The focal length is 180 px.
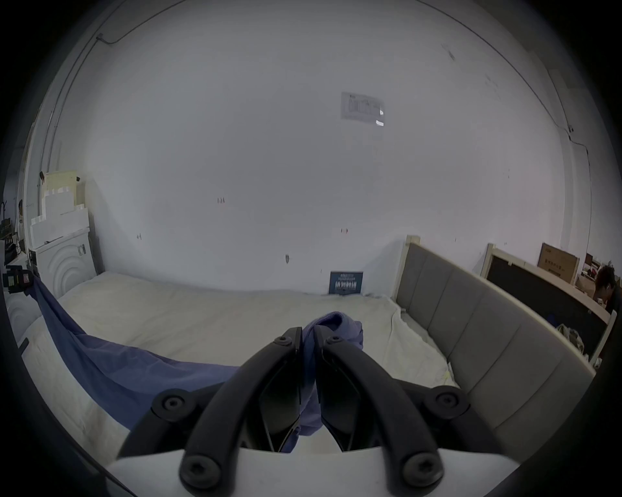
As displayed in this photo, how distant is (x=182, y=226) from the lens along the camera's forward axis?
0.833 meters

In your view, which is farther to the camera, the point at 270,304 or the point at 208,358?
the point at 270,304

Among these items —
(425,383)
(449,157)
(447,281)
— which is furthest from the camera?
(449,157)

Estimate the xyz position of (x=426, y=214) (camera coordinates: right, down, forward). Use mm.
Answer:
(635, -192, 878)

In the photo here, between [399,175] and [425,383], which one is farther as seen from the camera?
[399,175]

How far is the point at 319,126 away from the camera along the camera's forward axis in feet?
2.422

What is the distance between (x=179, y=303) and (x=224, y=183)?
61.4 cm

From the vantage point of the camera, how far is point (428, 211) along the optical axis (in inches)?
34.40

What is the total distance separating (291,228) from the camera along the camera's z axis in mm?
871

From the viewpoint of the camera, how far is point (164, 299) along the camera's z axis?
2.307ft

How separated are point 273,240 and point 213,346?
54.5 centimetres

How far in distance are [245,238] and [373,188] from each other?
2.215 ft

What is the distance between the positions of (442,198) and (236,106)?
1.204m

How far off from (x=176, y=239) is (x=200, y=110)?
715 millimetres

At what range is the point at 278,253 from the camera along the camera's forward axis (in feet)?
2.962

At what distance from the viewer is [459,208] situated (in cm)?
87.3

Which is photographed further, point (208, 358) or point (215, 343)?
point (215, 343)

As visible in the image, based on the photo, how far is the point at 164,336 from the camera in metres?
0.480

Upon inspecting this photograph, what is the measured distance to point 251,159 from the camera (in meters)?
0.767

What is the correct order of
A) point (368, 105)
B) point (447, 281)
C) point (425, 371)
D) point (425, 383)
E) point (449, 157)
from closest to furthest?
point (425, 383) < point (425, 371) < point (447, 281) < point (368, 105) < point (449, 157)

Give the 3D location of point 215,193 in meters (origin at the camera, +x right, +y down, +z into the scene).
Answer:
(-0.472, -0.273, 0.800)

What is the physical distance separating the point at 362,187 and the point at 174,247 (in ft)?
3.474

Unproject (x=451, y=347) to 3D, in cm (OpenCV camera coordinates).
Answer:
(44.6, 31.6, 41.9)
